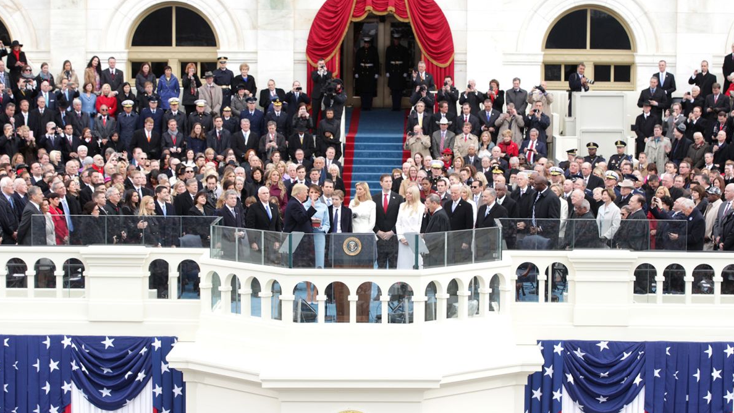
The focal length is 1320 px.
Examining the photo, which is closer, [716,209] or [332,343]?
[332,343]

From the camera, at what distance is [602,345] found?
17.0 metres

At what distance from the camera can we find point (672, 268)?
1696cm

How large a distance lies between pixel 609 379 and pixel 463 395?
233 centimetres

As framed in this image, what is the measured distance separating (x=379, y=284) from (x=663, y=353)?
4152mm

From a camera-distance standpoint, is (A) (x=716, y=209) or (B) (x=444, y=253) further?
(A) (x=716, y=209)

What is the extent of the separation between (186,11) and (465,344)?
49.2ft

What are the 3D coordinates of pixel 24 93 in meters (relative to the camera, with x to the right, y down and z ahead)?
(-6.58, -2.17, 25.30)

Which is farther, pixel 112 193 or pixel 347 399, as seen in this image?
pixel 112 193

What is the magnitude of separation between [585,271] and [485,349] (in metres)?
1.87

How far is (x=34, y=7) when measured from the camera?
28306mm

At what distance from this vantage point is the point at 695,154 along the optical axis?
80.2ft

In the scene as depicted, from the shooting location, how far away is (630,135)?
26.8 m

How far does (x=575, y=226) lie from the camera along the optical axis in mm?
16902

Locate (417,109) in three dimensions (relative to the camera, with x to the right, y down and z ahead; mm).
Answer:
(961, -1846, 25130)

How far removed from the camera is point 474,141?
24064 millimetres

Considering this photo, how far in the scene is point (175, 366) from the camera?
16059 millimetres

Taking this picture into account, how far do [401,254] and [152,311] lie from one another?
371 cm

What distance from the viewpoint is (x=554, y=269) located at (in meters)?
17.0

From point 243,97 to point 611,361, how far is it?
37.1 ft

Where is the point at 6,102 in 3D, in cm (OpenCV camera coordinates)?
(-680, -195, 2483)
